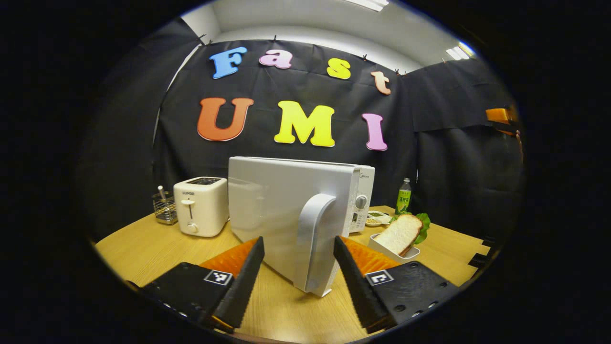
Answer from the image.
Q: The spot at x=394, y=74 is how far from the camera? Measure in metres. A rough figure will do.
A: 0.97 metres
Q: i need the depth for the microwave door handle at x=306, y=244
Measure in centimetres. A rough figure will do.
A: 15 centimetres
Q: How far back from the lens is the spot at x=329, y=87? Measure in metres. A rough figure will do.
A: 0.86 metres
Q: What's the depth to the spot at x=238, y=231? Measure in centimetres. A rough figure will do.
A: 32 centimetres
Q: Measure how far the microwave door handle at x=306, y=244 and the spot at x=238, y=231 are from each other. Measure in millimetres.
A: 247 millimetres
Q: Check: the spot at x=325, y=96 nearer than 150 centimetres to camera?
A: yep
